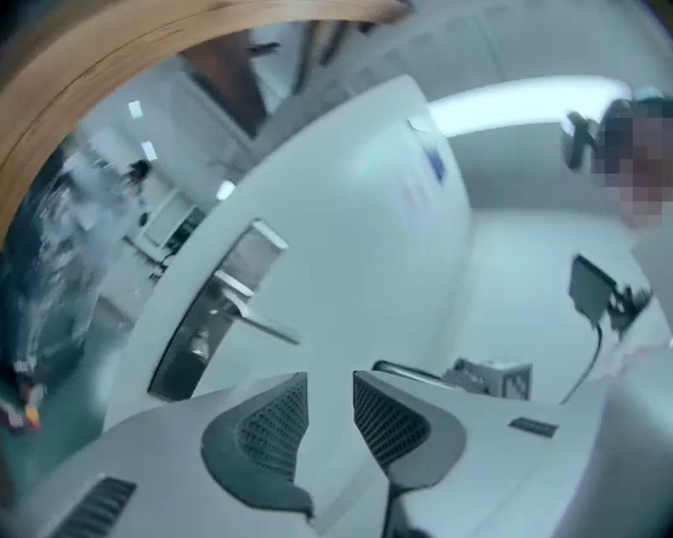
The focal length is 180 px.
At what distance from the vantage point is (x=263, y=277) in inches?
11.30

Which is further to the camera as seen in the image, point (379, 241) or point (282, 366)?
point (379, 241)

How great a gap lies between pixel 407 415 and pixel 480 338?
0.856 meters

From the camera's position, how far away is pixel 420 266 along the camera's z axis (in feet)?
1.939

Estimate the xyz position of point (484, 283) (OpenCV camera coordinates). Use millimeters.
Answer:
(720, 58, 761)

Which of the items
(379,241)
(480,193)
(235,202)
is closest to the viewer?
(235,202)

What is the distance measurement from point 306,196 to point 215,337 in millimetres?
288

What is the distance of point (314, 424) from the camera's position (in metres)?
0.368

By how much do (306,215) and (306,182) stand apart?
0.204 feet

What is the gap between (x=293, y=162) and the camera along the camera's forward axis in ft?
0.996

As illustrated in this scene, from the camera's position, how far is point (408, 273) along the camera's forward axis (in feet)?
1.802

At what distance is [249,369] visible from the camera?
0.279 m

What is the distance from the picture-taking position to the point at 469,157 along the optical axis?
2.815 ft

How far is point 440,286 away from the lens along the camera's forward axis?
0.701 metres

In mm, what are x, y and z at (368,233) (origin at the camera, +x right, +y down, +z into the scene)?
(76, -84, 432)

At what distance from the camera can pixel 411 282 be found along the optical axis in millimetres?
561

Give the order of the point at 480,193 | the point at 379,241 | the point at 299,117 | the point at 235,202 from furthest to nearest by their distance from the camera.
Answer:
the point at 299,117, the point at 480,193, the point at 379,241, the point at 235,202

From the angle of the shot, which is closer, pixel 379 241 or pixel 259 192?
pixel 259 192

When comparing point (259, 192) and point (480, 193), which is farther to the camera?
point (480, 193)

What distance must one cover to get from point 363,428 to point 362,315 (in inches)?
14.01

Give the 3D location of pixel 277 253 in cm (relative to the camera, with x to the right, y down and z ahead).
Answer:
(-9.9, -2.8, 30.0)

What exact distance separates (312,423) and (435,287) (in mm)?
629

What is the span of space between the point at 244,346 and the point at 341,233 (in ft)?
0.943
